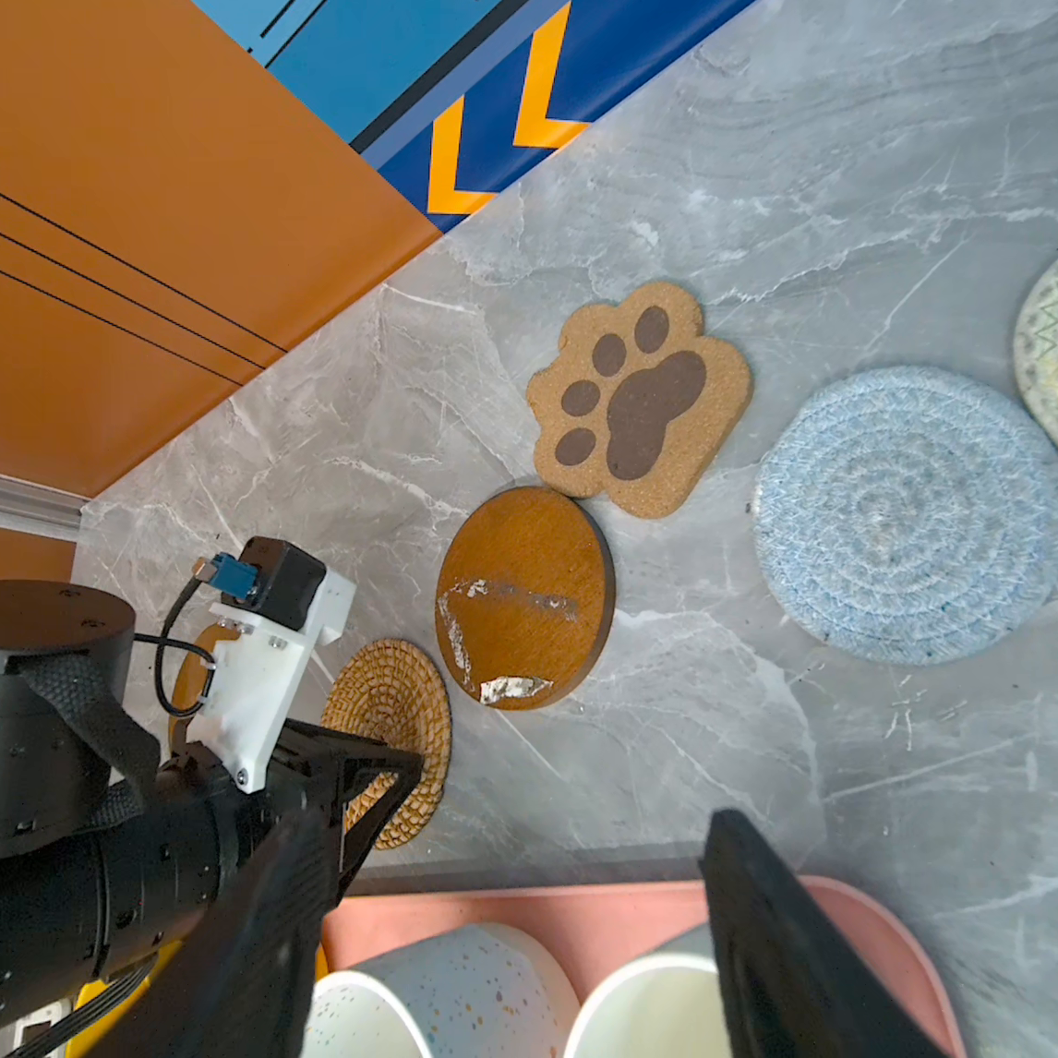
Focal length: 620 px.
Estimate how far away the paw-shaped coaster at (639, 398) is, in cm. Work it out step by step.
Physical size ≈ 11.2 cm
Edge pixels: (571, 495), (697, 303)
Size in the image = √((697 - 571)² + (495 - 303)²) = 230 px
Depth = focal length × physical size / size in the image = 620 × 11.2 / 230 = 30.2 cm
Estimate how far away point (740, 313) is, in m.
0.306
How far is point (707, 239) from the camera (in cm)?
32.9
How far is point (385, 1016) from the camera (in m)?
0.240
